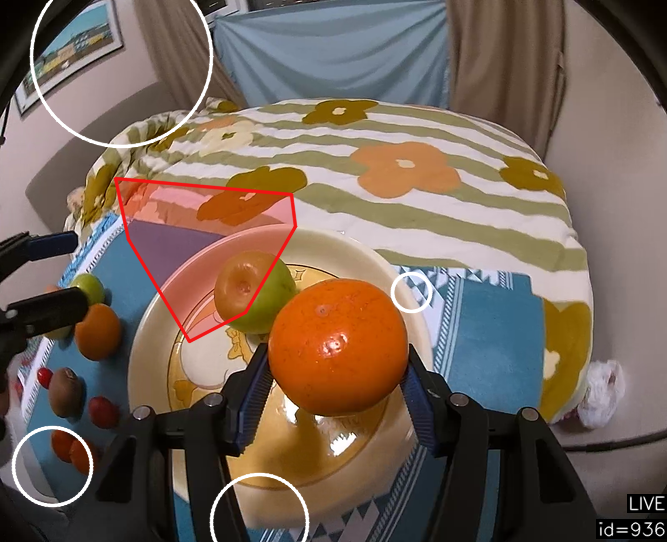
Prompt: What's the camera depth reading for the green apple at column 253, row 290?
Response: 13.9 centimetres

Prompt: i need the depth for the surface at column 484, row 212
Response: 46.7 centimetres

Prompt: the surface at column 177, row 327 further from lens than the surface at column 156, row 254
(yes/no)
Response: No

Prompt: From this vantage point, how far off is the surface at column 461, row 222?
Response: 46.1 centimetres

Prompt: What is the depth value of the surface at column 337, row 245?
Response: 17.5 centimetres

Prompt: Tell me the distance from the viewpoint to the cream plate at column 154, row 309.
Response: 16.0 centimetres

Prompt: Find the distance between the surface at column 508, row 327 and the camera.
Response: 14.8 centimetres

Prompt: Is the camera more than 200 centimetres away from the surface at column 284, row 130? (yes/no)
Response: No

